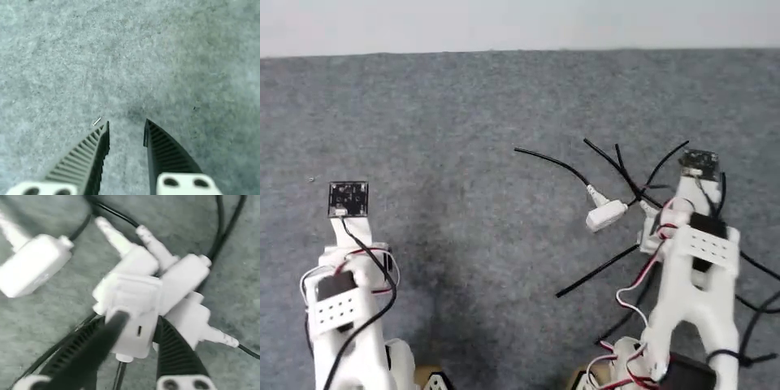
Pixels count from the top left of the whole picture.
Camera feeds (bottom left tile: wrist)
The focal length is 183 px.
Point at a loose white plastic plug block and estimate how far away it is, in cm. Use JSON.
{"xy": [35, 268], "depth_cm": 12.6}
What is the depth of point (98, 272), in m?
0.155
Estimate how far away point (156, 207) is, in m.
0.149
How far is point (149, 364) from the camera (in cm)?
16.8
